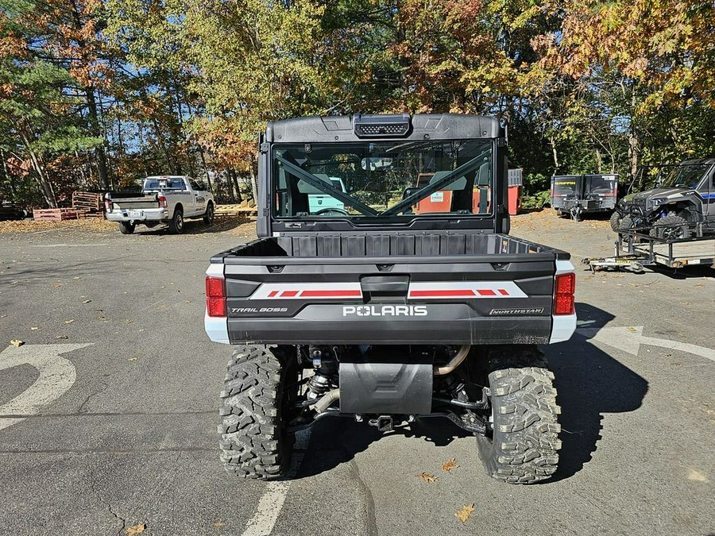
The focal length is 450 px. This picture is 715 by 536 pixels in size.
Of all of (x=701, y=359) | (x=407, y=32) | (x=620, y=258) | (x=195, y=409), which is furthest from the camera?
(x=407, y=32)

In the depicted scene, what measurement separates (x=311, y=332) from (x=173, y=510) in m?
1.34

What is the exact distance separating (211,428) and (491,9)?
1865 cm

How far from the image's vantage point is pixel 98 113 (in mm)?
22172

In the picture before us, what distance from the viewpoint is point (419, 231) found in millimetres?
3895

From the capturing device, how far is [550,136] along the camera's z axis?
21.5 m

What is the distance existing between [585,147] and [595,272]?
1591 cm

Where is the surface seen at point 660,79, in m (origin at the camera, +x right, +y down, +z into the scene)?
(7.24, -4.50, 10.84)

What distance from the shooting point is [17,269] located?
10.0 metres

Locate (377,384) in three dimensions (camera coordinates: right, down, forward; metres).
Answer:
(0.12, 0.68, 2.62)

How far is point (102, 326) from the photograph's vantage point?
6.09 m

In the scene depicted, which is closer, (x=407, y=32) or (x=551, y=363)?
(x=551, y=363)

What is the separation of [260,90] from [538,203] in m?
13.9

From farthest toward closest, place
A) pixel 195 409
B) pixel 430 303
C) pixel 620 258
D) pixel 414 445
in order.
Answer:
pixel 620 258, pixel 195 409, pixel 414 445, pixel 430 303

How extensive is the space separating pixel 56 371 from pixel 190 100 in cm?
2100

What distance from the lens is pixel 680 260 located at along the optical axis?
25.7 feet

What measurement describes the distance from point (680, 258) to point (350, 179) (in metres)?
6.91

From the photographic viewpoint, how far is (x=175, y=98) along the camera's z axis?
2286 centimetres

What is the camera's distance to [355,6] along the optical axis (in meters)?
17.7

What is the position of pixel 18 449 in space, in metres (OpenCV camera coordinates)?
(-2.45, 1.31, 3.28)

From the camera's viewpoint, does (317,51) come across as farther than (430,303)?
Yes

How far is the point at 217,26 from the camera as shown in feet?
46.9

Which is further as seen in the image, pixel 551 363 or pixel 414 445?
pixel 551 363
